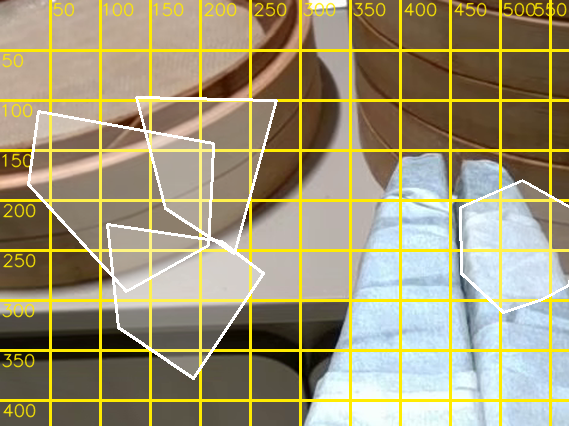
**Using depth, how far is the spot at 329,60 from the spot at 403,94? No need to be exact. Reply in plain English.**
I get 18 cm.

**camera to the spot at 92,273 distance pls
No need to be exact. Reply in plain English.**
About 40 cm from the camera.

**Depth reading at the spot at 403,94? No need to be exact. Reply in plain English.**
Estimated at 36 cm.

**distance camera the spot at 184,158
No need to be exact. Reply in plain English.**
Looks like 38 cm.

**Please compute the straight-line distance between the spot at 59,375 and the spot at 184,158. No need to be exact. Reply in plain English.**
They're about 13 cm apart.

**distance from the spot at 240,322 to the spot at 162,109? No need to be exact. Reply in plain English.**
~11 cm

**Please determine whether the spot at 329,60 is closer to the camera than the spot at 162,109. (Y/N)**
N.

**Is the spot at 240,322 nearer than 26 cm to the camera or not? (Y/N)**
N.

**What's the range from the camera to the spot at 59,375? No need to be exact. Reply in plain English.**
Close to 41 cm.

